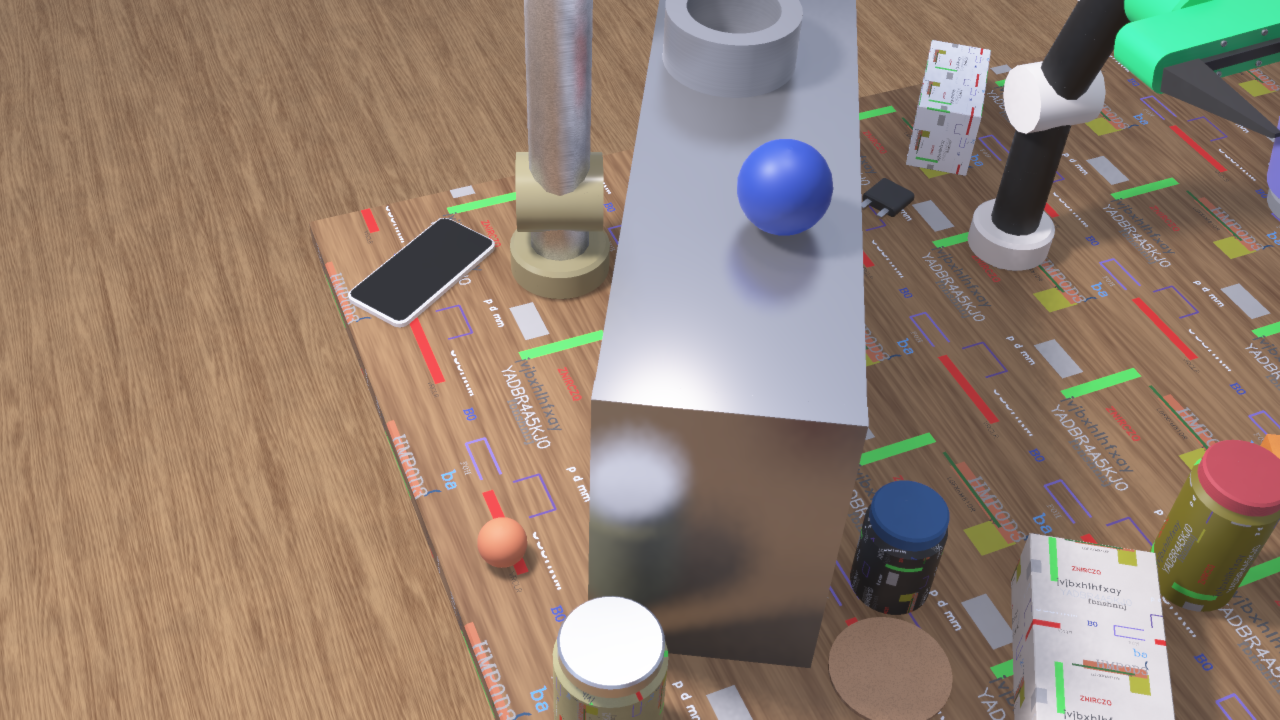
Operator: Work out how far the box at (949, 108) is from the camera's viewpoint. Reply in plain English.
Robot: About 1.41 m.
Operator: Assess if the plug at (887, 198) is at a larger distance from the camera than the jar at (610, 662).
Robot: yes
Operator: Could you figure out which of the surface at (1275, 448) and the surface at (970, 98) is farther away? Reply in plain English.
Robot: The surface at (970, 98) is further away.
